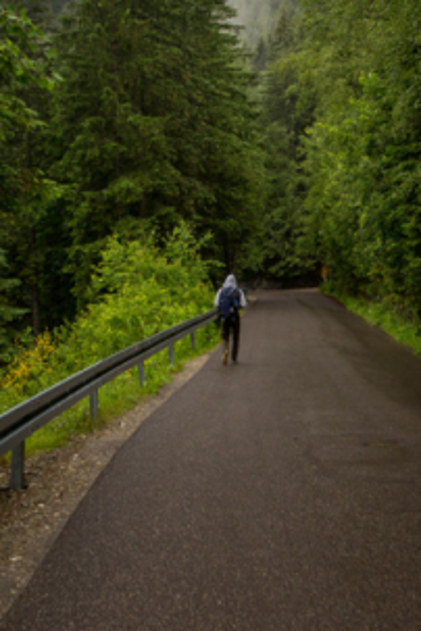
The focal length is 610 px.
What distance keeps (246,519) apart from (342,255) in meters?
29.4

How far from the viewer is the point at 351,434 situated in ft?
24.1

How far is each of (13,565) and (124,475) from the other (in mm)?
1811

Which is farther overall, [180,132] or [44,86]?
[180,132]

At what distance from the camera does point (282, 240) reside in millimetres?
55768

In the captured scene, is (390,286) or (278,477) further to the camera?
(390,286)

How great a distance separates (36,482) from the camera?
6.23 metres

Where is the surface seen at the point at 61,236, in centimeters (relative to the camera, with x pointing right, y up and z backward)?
(-674, 377, -2854)

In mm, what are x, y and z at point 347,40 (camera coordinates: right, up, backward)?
(4833, 9781, -20170)

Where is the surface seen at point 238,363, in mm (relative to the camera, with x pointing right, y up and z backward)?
(652, -978, -13399)

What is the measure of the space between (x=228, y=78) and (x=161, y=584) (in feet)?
102

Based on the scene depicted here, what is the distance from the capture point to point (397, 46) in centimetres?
1187

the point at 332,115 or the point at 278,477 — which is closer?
the point at 278,477

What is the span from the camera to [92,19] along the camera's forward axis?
22951 millimetres

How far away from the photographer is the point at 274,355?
14.4 meters

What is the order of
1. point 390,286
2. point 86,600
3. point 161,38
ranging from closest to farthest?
point 86,600 < point 390,286 < point 161,38

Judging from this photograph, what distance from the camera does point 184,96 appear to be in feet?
82.1

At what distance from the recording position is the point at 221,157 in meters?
28.2

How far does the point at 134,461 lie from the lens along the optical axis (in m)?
6.65

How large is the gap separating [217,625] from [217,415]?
5090 mm

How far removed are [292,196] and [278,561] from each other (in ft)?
169

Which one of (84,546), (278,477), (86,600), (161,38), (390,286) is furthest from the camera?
(161,38)

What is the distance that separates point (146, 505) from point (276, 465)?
57.3 inches
